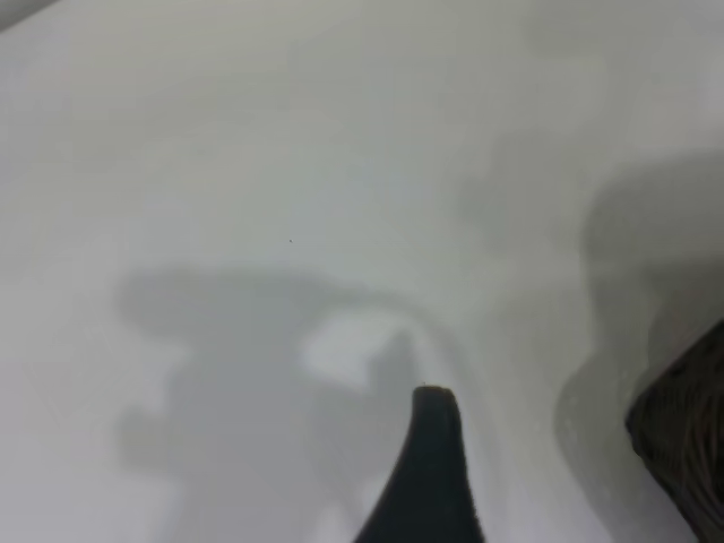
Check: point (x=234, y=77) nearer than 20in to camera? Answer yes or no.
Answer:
Yes.
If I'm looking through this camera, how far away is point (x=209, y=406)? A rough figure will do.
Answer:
About 12in.
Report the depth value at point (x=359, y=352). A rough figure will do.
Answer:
About 13in.
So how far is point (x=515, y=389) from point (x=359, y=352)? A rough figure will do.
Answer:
About 3in.
